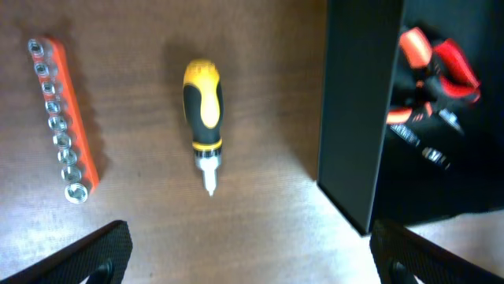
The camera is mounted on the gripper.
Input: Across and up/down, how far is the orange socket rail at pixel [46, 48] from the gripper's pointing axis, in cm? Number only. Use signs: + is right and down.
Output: (-13.7, -5.4)
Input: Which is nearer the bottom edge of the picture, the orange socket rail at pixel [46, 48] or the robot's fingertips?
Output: the robot's fingertips
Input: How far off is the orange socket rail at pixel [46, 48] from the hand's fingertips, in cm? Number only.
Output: 18.3
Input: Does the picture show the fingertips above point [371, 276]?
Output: yes
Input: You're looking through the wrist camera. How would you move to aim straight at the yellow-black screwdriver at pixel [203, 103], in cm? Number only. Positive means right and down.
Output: (-3.5, -1.6)
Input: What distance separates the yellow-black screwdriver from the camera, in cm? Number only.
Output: 18.5
